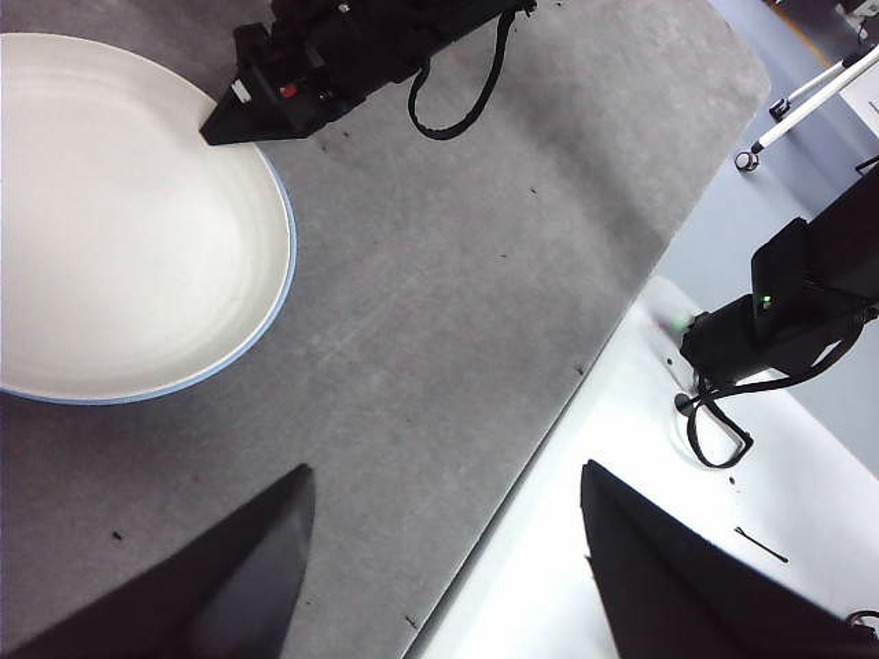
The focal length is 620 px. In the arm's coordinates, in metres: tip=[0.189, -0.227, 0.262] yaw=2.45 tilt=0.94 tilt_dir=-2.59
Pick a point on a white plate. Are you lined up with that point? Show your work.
White plate: at (124, 235)
Going straight down, the gripper lands at: (259, 605)
Offset right in the image ≈ -0.099 m
Offset up in the image ≈ 0.168 m
Image right, in the arm's axes = (cos(yaw), sin(yaw)) = (cos(2.45), sin(2.45)) = (-0.770, 0.638)
Image up, in the arm's axes = (-sin(yaw), cos(yaw)) = (-0.638, -0.770)
Move = offset right * image right + offset up * image up = -0.099 * (-0.770, 0.638) + 0.168 * (-0.638, -0.770) = (-0.031, -0.193) m
Goal = tip + move = (0.189, -0.227) + (-0.031, -0.193) = (0.158, -0.420) m
Length of the move = sqrt((-0.031)^2 + (-0.193)^2) = 0.195 m
Lined up (within 0.02 m)? 0.195 >= 0.02, so no
